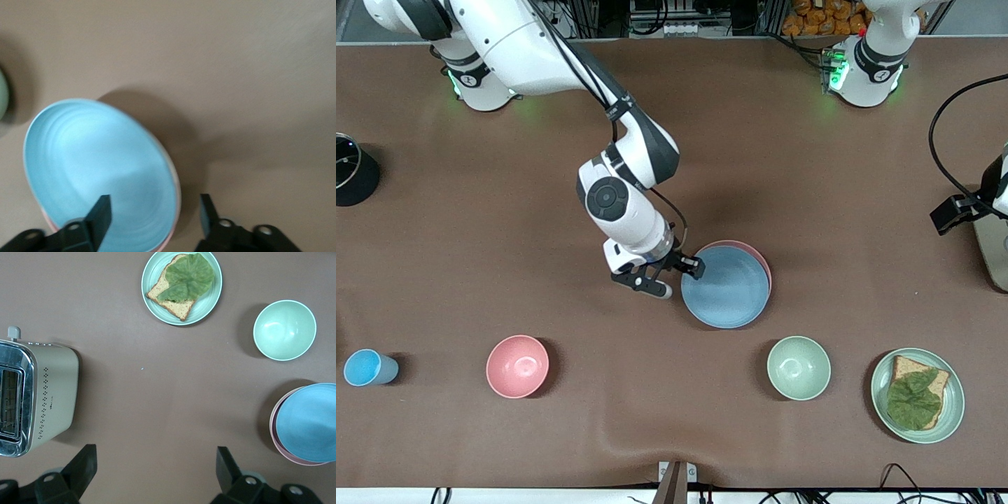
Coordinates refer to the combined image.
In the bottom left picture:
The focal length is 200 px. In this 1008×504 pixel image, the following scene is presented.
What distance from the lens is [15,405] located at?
0.432 metres

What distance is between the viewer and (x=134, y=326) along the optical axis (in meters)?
0.548

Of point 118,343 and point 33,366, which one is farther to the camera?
point 118,343

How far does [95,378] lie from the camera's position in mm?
581

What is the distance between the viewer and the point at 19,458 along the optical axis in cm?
64.4

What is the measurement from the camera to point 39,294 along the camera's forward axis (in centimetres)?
56.9

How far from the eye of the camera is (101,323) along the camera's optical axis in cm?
55.8

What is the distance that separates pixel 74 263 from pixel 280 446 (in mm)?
731

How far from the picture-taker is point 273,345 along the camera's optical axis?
49.8 centimetres

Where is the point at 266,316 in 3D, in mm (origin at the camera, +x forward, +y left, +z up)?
(477, -228, 151)

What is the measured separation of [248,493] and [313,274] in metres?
0.580

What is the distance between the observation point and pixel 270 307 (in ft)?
1.498

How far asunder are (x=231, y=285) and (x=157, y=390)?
330 millimetres

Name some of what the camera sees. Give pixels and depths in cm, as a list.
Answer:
- blue plate (309, 423): 50.8 cm

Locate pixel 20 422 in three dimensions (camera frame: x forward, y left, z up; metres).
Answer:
(0.425, 0.315, -0.089)

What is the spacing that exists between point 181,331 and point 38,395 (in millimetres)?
365

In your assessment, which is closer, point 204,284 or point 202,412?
point 204,284

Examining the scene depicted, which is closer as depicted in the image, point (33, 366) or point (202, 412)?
point (33, 366)
